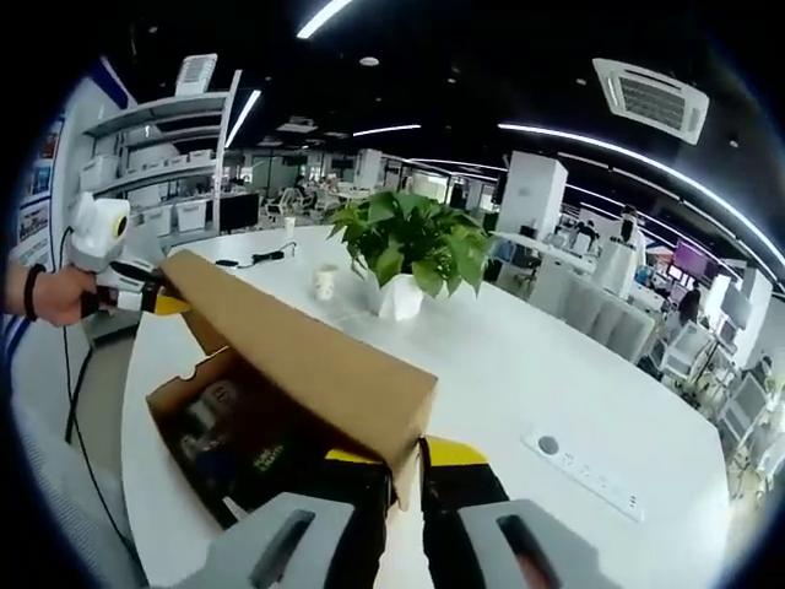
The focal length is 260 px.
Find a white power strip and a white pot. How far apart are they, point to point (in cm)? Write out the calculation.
White power strip: at (548, 447), depth ~ 33.8 cm
White pot: at (396, 301), depth ~ 59.6 cm
Offset across the image ~ 35.7 cm
Depth offset = 59.6 - 33.8 = 25.8 cm
Distance = sqrt(offset across the image**2 + depth offset**2) = sqrt(35.7**2 + 25.8**2) = 44.0 cm
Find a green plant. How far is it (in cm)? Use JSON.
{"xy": [401, 232], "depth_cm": 50.5}
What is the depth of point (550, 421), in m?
0.39
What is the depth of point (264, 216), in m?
4.25
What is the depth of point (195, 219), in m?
1.42
